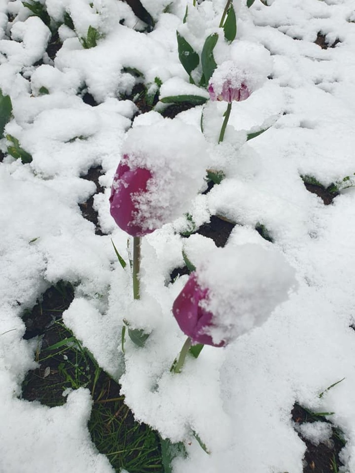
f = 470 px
> Is it more than 60cm from the camera to the tulip stem located at [136, 265]? Write 1 for yes and 0 for no.
0
> Quick one: depth of the white snow cap on flower located at [167, 167] (centimeters)?
The depth is 30.8cm.
> In three-dimensional space, how far apart are the purple tulip located at [129, 197] and the snow crust located at [243, 288] (centimeters)?
Close to 9.9cm.
> Of point [8, 373] and the purple tulip located at [129, 197], which sits deeper in the scene?
That's point [8, 373].
> Which is at a greater distance from the camera, the snow crust located at [243, 288] or point [214, 88]?
It's point [214, 88].
> I'd like the distance from the camera to point [0, 284]. In centimeters, please.
Point [0, 284] sits about 55.5cm away.
